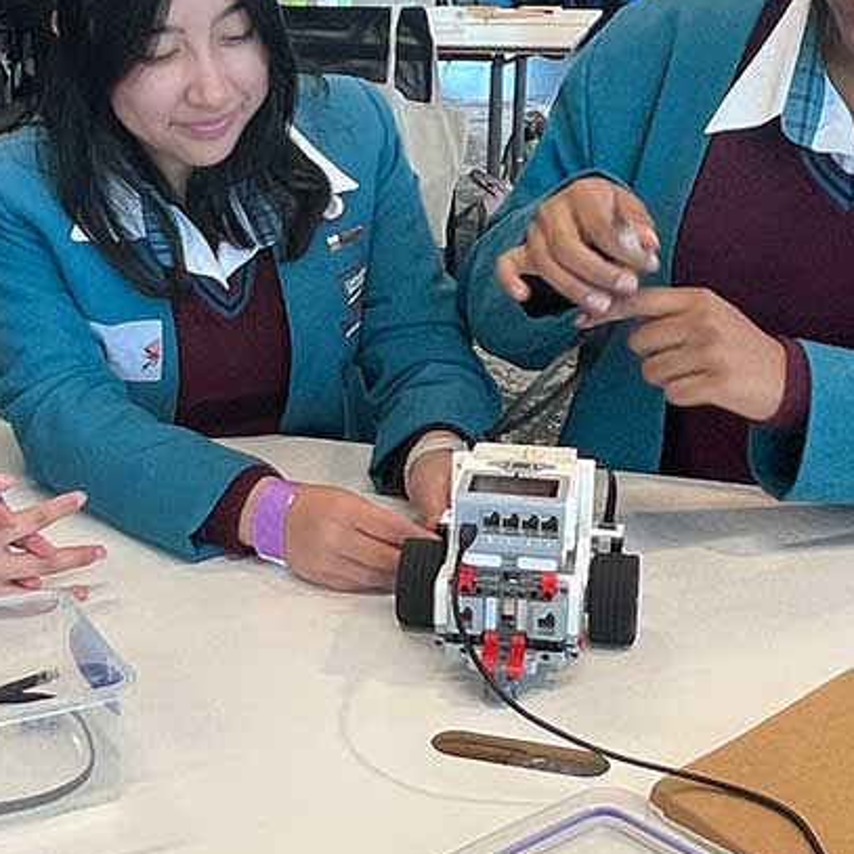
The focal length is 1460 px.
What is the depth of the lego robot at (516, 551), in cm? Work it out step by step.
Edges: (396, 573), (640, 573)
Real span ~ 15.5 cm
Apparent span = 640 - 396 = 244 px
Depth = focal length * real span / apparent span = 1460 * 15.5 / 244 = 92.7 cm
